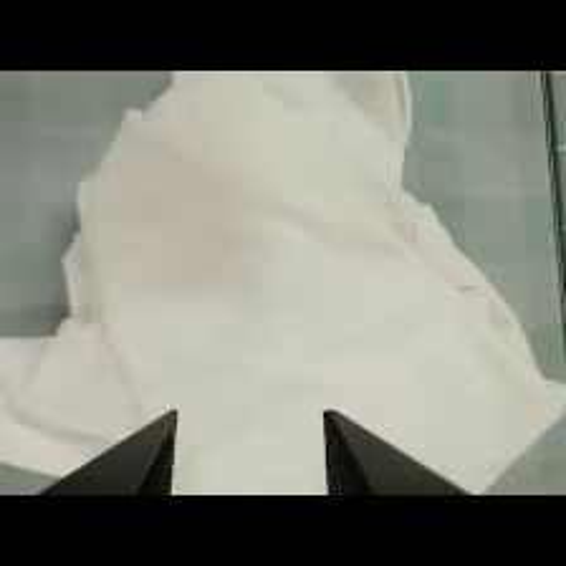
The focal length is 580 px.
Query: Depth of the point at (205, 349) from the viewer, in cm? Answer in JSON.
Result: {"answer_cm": 32.3}
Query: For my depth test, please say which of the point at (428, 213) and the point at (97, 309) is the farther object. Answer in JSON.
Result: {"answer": "point at (428, 213)"}
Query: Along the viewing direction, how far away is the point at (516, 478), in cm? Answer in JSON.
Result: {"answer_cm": 36.3}
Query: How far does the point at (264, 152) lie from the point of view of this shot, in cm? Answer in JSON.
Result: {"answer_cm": 33.6}
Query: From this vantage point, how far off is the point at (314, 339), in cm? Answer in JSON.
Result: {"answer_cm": 33.8}
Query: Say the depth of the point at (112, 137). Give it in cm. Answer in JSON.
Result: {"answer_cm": 32.0}
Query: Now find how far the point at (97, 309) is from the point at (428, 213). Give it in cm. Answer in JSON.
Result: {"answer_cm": 21.0}
